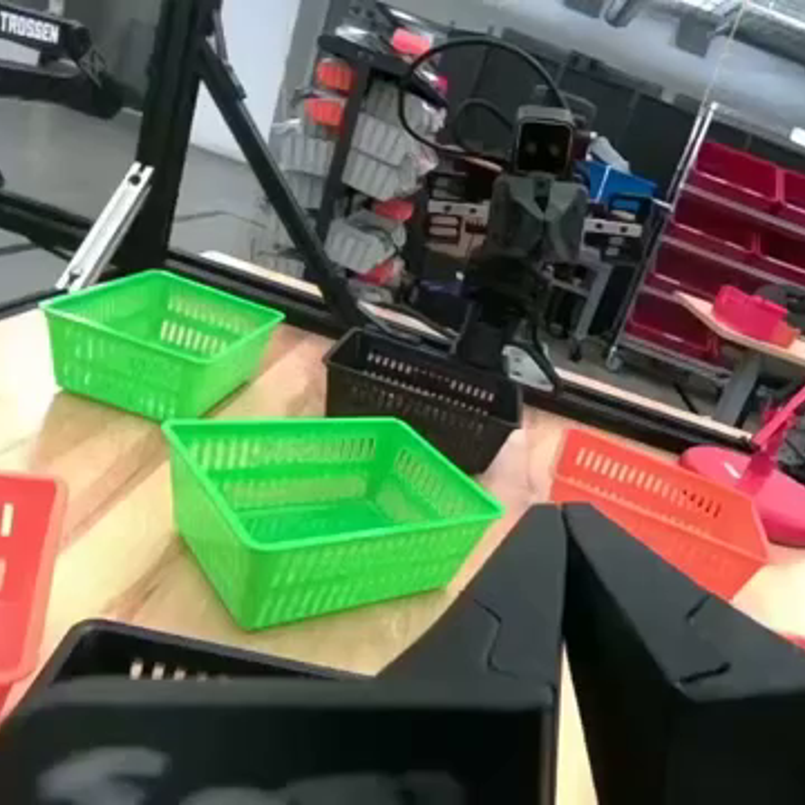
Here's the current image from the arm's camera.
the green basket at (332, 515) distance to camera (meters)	0.43
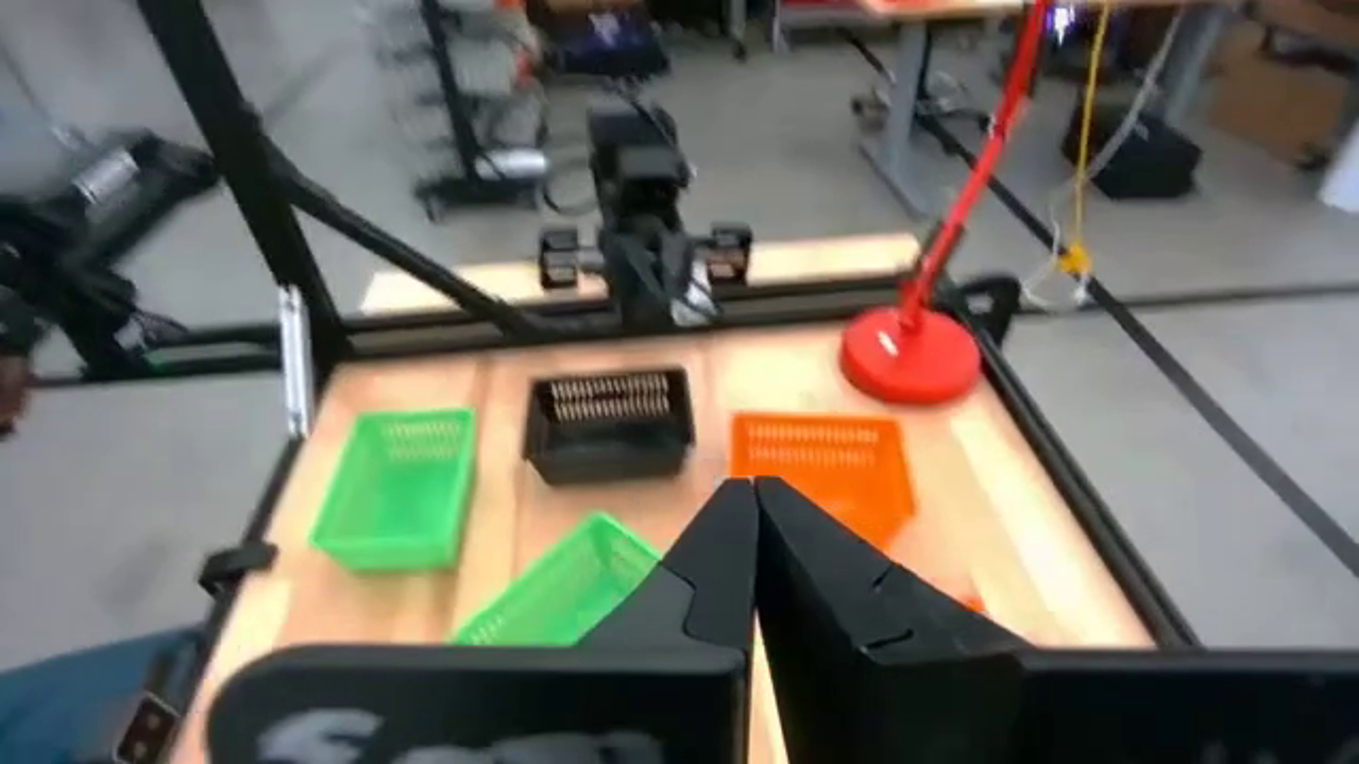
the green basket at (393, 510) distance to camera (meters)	0.62
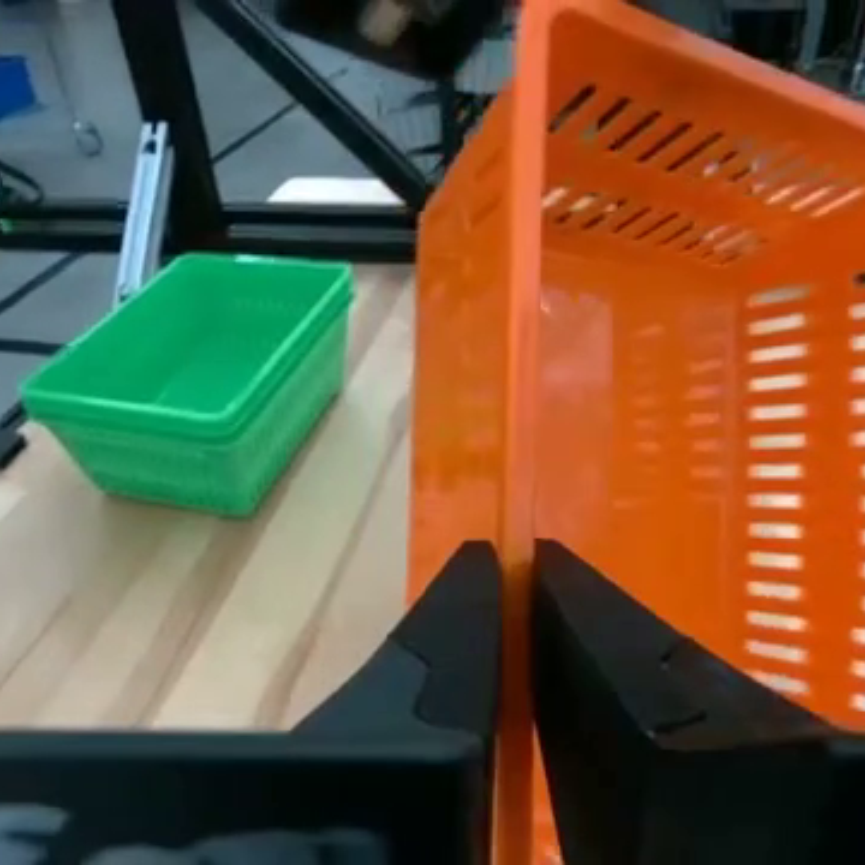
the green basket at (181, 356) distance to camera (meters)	0.46
